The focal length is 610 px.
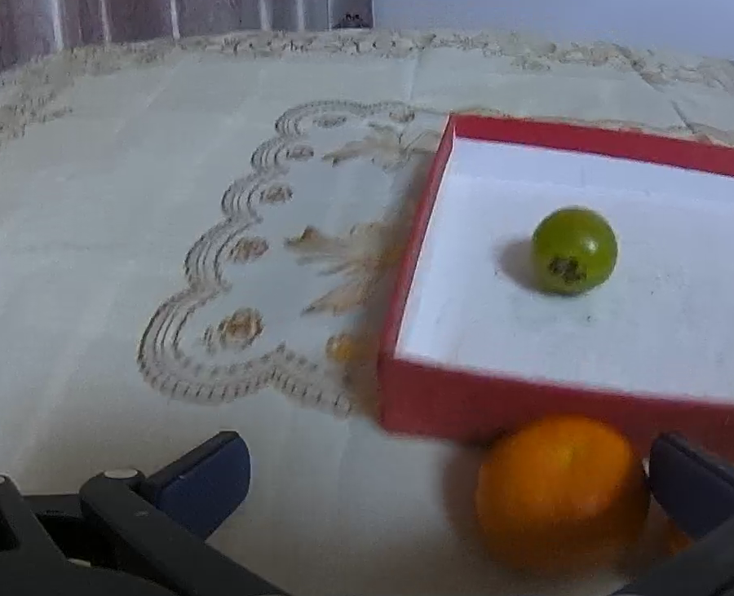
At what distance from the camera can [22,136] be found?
1.328 ft

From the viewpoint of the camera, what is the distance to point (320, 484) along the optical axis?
0.566ft

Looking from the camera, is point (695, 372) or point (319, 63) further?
point (319, 63)

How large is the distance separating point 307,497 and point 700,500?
108 mm

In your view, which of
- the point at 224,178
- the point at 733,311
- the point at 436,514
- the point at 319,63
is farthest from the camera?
the point at 319,63

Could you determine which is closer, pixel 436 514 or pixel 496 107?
pixel 436 514

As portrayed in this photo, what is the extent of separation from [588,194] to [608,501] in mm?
205

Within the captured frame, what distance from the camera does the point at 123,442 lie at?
7.31 inches

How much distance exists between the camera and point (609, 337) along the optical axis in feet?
0.70

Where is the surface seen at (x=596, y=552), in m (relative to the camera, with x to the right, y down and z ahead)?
(0.053, 0.061, 0.128)

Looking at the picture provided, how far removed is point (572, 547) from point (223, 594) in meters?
0.09

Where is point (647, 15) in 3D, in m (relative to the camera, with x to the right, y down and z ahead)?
(0.509, -0.533, 0.963)

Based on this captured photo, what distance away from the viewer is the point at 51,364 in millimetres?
214

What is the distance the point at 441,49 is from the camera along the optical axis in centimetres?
50.4

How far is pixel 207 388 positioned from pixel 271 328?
0.118 feet

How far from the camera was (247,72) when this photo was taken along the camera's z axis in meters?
0.47

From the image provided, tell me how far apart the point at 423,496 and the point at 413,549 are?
0.059 feet

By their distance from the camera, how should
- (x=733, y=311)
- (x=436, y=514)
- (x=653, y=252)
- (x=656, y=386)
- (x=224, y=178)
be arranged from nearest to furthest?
(x=436, y=514) < (x=656, y=386) < (x=733, y=311) < (x=653, y=252) < (x=224, y=178)

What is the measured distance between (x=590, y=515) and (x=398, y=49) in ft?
1.55

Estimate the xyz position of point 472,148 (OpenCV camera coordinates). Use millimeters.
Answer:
(54, -78, 308)

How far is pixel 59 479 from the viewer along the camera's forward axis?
0.568 feet

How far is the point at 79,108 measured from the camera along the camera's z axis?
17.23 inches

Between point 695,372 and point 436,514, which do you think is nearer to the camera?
point 436,514
